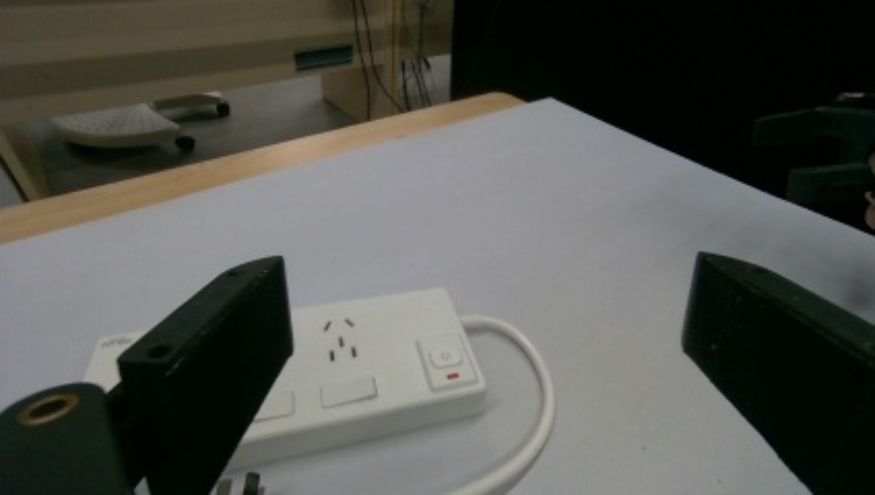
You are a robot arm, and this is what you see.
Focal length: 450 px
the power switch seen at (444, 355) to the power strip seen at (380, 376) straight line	39 millimeters
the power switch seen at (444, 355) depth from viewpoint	266 millimeters
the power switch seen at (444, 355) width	28 millimeters
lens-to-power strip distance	254 millimeters
